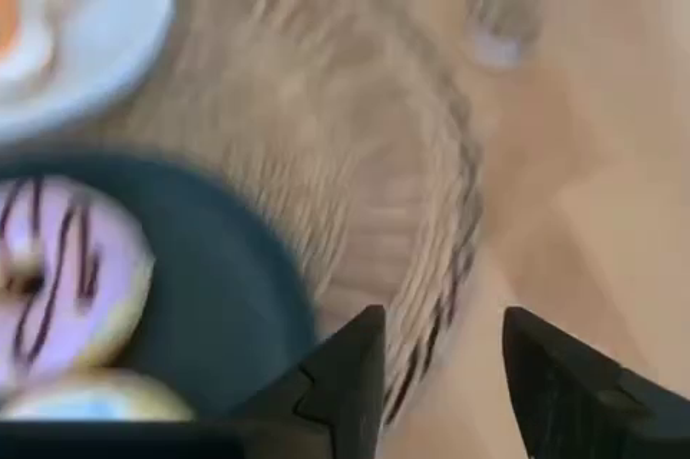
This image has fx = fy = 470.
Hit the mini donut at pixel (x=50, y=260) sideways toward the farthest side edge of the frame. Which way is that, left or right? right
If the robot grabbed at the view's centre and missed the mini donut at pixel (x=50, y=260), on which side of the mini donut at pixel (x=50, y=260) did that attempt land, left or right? right
